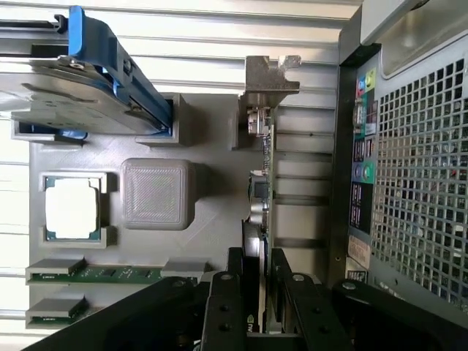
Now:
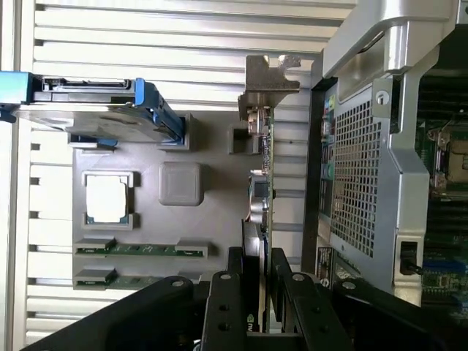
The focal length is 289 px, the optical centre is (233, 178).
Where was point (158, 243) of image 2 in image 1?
[140, 265]
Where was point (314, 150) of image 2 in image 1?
[343, 144]
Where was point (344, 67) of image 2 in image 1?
[391, 30]
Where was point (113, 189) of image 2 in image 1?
[81, 195]
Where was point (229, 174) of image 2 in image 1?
[232, 175]
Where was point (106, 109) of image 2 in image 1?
[30, 69]
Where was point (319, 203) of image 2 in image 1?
[349, 214]
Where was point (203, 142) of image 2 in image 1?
[199, 134]
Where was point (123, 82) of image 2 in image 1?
[53, 20]
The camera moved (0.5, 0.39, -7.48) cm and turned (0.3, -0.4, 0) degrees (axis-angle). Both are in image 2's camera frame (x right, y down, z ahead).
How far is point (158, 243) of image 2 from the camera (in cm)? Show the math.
In image 1: (140, 265)
Lens distortion: small
With the camera's turn undone = (140, 265) rotated by (-0.3, 0.4, 0) degrees = (142, 266)
Shift in y = 266 − 243 = 23 px
Pixels from centre = 266 − 178 = 88 px
Depth = (focal length × move down − pixels from centre × move ahead) / shift = (289 × 0.39 − 88 × (-7.48)) / 23 = (112.71 − (-658.24)) / 23 = 770.95 / 23 = 33.5 cm
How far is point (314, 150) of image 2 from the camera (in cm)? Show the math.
In image 1: (343, 144)
Lens distortion: small
With the camera's turn undone = (343, 144) rotated by (-0.3, 0.4, 0) degrees = (345, 145)
Shift in x = 345 − 314 = 31 px
Pixels from centre = 345 − 233 = 112 px
Depth = (focal length × move right − pixels from centre × move ahead) / shift = (289 × 0.5 − 112 × (-7.48)) / 31 = (144.5 − (-837.76)) / 31 = 982.26 / 31 = 31.7 cm
